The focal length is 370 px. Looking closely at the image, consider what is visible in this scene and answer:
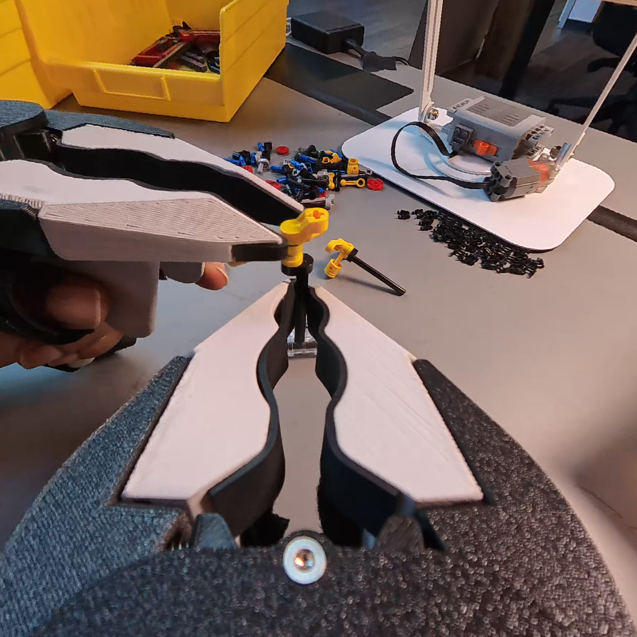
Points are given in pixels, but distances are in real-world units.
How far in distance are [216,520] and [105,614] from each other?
1.8 cm

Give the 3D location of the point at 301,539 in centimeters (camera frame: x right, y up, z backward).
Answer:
(-0.3, -3.4, -5.5)

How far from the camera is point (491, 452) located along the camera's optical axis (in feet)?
0.24

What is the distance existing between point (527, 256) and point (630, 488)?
16.7 centimetres

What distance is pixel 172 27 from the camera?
1.909 feet

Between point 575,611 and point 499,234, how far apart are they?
29.7cm

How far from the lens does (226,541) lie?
5.6 centimetres

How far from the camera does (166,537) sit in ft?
0.18

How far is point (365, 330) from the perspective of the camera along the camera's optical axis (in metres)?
0.11

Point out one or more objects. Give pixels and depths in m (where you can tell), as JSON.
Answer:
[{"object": "thin black axle", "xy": [299, 303]}, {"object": "small clear block", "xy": [307, 353]}, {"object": "grey table", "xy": [531, 361], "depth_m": 0.234}, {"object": "yellow connector", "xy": [302, 230], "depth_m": 0.114}]

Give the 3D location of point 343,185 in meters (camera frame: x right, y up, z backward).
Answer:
(0.022, 0.123, -0.346)

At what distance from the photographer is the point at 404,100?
1.547 ft

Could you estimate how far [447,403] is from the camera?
3.30 inches

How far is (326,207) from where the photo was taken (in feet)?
1.05
